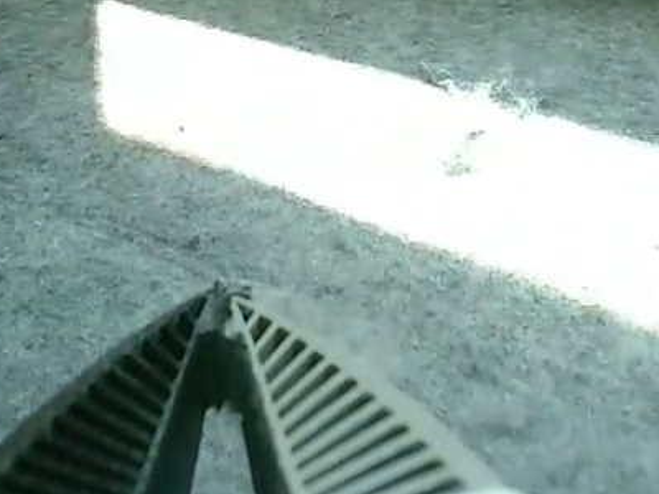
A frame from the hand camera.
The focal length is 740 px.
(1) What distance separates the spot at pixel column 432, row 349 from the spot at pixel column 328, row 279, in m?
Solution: 0.037 m
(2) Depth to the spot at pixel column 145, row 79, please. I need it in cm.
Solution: 28.0 cm
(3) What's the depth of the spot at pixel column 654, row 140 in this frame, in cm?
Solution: 27.3 cm
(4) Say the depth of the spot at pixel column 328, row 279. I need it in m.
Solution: 0.227 m
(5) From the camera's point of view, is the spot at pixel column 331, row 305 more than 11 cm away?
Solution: Yes
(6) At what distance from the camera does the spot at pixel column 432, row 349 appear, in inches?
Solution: 8.4 in
